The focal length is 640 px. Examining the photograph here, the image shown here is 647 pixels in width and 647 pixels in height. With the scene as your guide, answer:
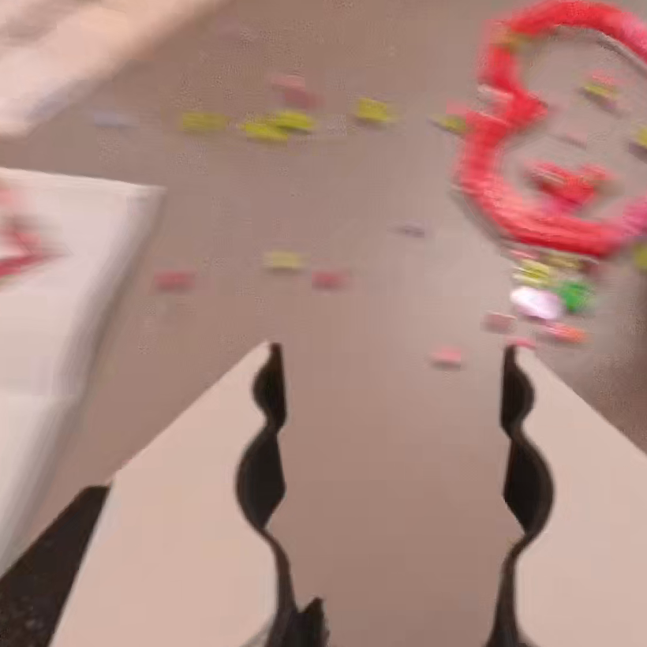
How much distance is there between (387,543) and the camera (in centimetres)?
24.2

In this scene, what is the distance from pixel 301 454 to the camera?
0.267 metres

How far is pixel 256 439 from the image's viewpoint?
0.338 ft

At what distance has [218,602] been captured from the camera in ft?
0.238

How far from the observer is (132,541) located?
83 mm

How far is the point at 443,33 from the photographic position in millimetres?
416

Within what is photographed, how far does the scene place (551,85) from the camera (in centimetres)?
38.4

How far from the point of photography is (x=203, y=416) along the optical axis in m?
0.110

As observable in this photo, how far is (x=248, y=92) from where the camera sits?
395mm
